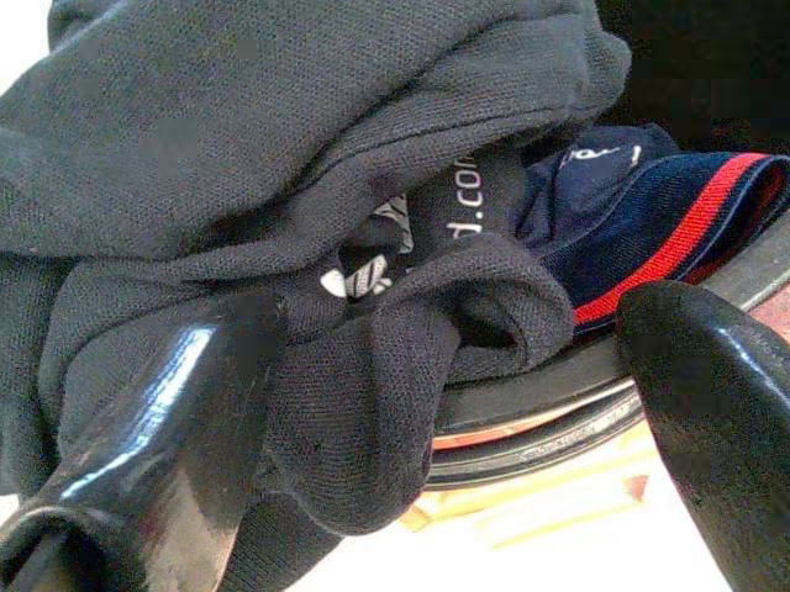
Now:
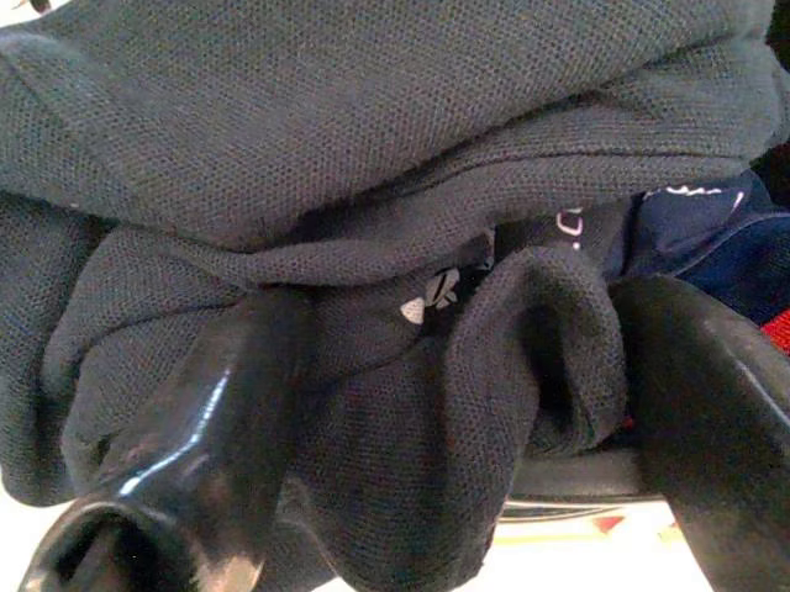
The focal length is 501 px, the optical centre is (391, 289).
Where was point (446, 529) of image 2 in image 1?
[387, 453]
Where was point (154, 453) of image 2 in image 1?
moved
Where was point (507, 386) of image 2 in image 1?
[417, 334]
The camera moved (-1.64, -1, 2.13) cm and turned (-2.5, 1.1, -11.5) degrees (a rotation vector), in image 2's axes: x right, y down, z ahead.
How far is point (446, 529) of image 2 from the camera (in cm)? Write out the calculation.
Match in image 1: (387, 453)
Lens distortion: small
Without the rotation = (387, 453) rotated by (2.5, -1.1, 11.5) degrees = (347, 424)
Disparity in y = 424 - 529 = -105 px
Pixels from centre = 424 - 289 = 135 px
Depth = (focal length * move down - pixels from centre * move ahead) / disparity = (501 * (-1) - 135 * 2.13) / (-105) = (-501 - 287.55) / (-105) = -788.55 / (-105) = 7.5 cm
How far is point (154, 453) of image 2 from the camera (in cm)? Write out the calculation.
Match in image 1: it moved, so can't triangulate
Depth by eye: about 5.3 cm
